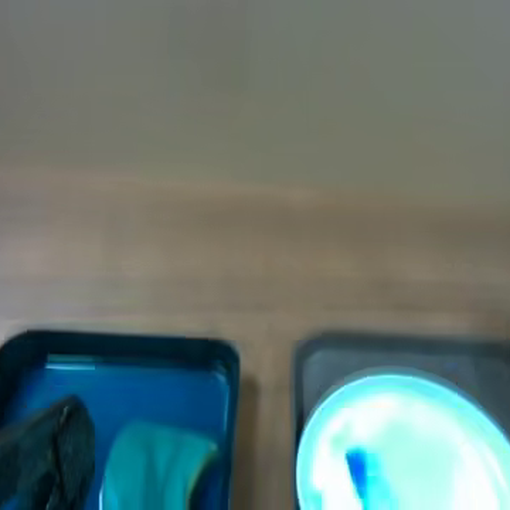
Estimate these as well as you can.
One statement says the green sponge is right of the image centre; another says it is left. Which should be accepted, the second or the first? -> the second
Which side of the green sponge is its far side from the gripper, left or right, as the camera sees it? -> left
